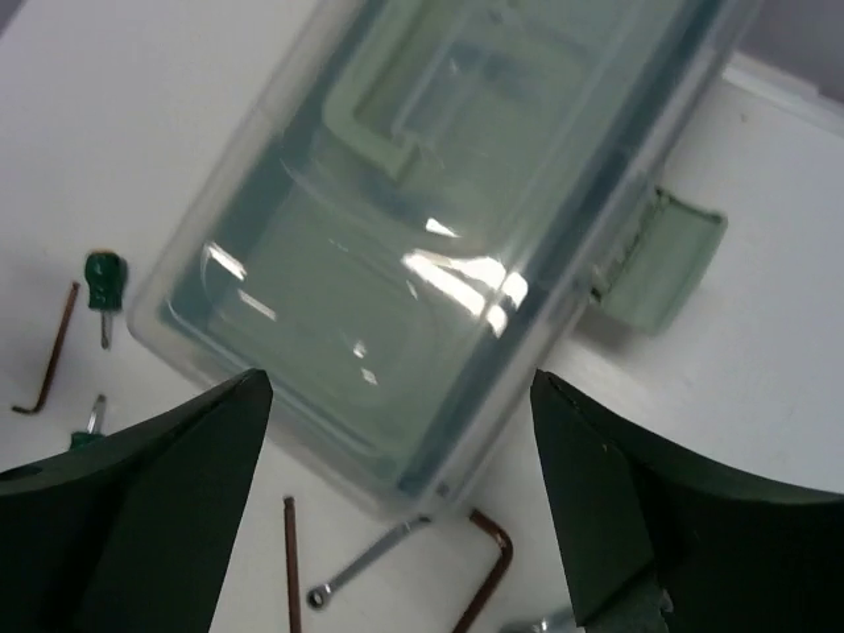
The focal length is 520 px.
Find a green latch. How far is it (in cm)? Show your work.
Pixel: (660, 257)
Endpoints: (621, 324), (696, 207)
Size in the image = sqrt((696 - 621)^2 + (324 - 207)^2) = 139 px
Real size ≈ 8.7 cm
Distance from the camera = focal length * real size / size in the image = 520 * 8.7 / 139 = 32.5 cm
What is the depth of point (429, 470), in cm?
24.5
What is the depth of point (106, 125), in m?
0.568
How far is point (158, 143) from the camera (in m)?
0.549
